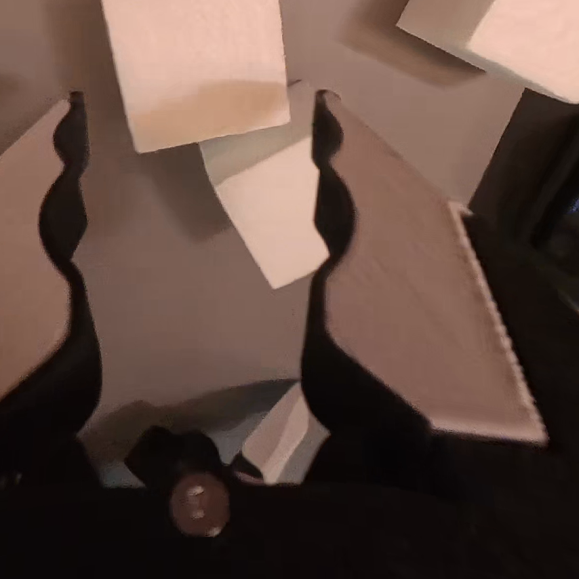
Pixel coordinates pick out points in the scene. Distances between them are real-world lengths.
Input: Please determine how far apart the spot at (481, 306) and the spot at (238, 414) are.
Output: approx 23.6 centimetres
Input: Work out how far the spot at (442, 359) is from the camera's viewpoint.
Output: It's roughly 7.8 centimetres from the lens.
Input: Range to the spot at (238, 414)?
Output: Roughly 30.7 centimetres.
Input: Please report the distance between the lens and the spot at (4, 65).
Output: I'd estimate 17.4 centimetres.
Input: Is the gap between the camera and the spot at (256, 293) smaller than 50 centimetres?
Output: Yes.
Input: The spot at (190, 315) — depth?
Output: 26.2 centimetres or so.
